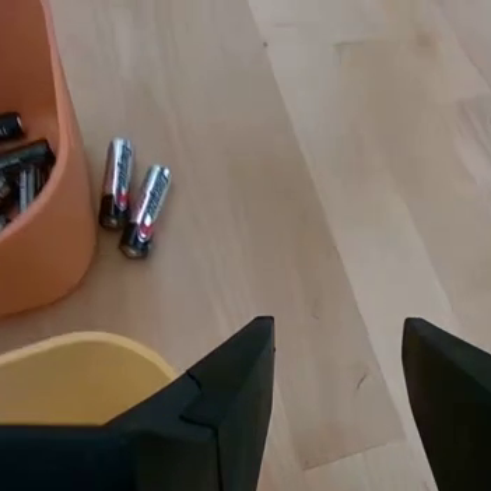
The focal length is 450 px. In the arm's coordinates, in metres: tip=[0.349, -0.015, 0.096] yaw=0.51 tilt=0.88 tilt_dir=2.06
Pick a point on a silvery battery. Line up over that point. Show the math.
Silvery battery: at (121, 153)
Going straight down, the gripper lands at: (318, 411)
Offset right in the picture ~ -0.104 m
Offset up in the picture ~ 0.126 m
Picture right, in the arm's axes = (cos(yaw), sin(yaw)) = (cos(0.51), sin(0.51)) = (0.873, 0.488)
Picture up, in the arm's axes = (-sin(yaw), cos(yaw)) = (-0.488, 0.873)
Move = offset right * picture right + offset up * picture up = -0.104 * (0.873, 0.488) + 0.126 * (-0.488, 0.873) = (-0.152, 0.059) m
Goal = tip + move = (0.349, -0.015) + (-0.152, 0.059) = (0.197, 0.044) m
Distance to move = sqrt((-0.152)**2 + 0.059**2) = 0.163 m
Lined up to begin with (within 0.02 m)? 0.163 >= 0.02, so no
